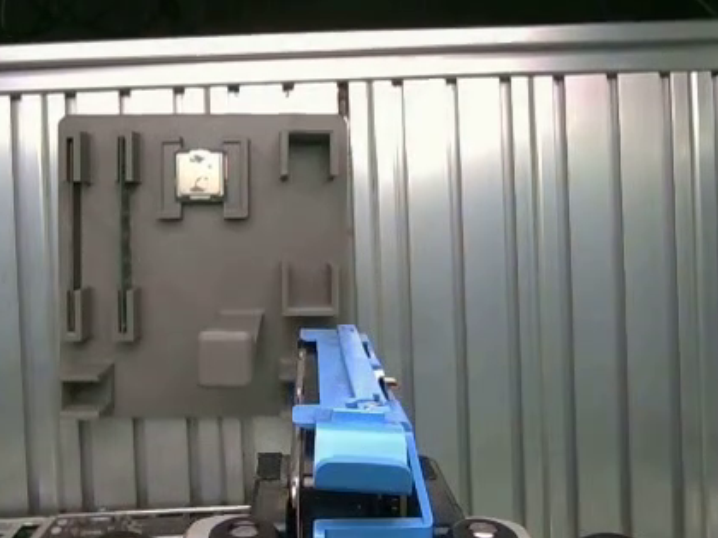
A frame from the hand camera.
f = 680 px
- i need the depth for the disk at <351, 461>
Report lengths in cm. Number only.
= 12.3
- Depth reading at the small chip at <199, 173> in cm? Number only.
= 46.1
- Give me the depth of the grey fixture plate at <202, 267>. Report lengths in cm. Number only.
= 47.7
